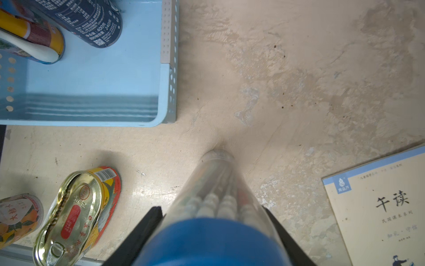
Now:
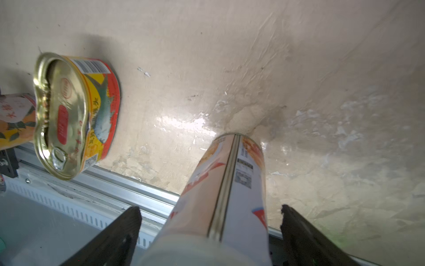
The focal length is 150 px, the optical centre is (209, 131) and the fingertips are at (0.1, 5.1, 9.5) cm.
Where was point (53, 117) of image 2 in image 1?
[62, 215]
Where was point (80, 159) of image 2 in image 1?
[80, 250]
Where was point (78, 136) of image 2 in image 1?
[83, 229]
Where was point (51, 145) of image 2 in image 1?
[49, 241]
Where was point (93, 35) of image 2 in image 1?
[106, 150]
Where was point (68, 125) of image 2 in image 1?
[77, 221]
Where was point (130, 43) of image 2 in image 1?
[134, 156]
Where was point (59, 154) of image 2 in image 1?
[57, 249]
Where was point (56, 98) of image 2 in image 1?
[72, 200]
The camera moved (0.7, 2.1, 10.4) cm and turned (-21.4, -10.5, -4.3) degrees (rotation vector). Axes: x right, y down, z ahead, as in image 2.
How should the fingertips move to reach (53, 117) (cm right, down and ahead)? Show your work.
Same point in image 1: (62, 215)
Lens distortion: small
Corrected for the turn = (62, 215) rotated by (21.4, 10.5, 4.3) degrees = (116, 138)
Shift in x = 116 − 53 = 63 px
Pixels from centre = 116 − 209 = -93 px
Depth = (focal length × move right − pixels from centre × move ahead) ÷ shift = (150 × 0.7 − (-93) × 10.4) ÷ 63 = (105 − (-967.2)) ÷ 63 = 1072.2 ÷ 63 = 17.0 cm
Right of the camera ≈ -18.0 cm
Down from the camera ≈ -1.5 cm
From the fingertips = (right, down, depth) − fingertips = (-18.0, -1.5, 17.0) − (0.1, 5.1, 9.5) = (-18.1, -6.6, 7.5) cm
Between the fingers? no
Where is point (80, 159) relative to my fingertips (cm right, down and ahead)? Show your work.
Same point in image 1: (80, 250)
Lens distortion: small
Corrected for the turn = (80, 250) rotated by (21.4, 10.5, 4.3) degrees = (133, 163)
Shift in x = 133 − 80 = 53 px
Pixels from centre = 133 − 209 = -76 px
Depth = (focal length × move right − pixels from centre × move ahead) ÷ shift = (150 × 0.7 − (-76) × 10.4) ÷ 53 = (105 − (-790.4)) ÷ 53 = 895.4 ÷ 53 = 16.9 cm
Right of the camera ≈ -14.8 cm
Down from the camera ≈ 2.9 cm
From the fingertips = (right, down, depth) − fingertips = (-14.8, 2.9, 16.9) − (0.1, 5.1, 9.5) = (-14.9, -2.2, 7.4) cm
Between the fingers? no
